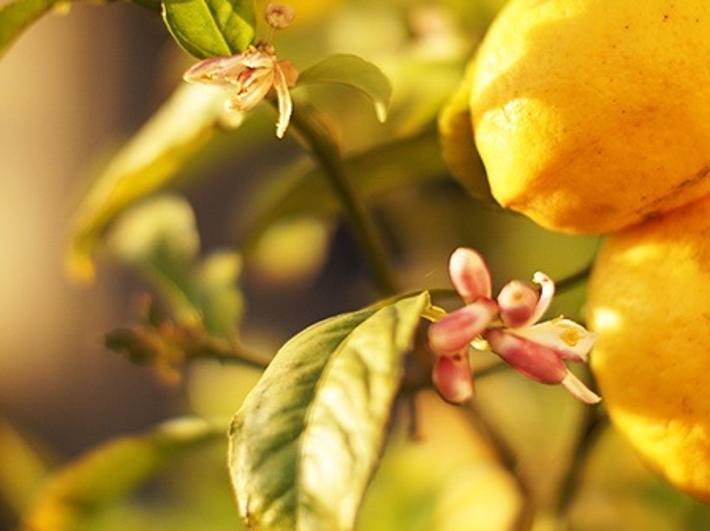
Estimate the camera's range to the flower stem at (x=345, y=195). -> 39 centimetres
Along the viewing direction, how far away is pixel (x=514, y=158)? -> 35 centimetres
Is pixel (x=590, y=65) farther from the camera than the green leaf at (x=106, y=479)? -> no
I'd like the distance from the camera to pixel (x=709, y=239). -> 36 centimetres
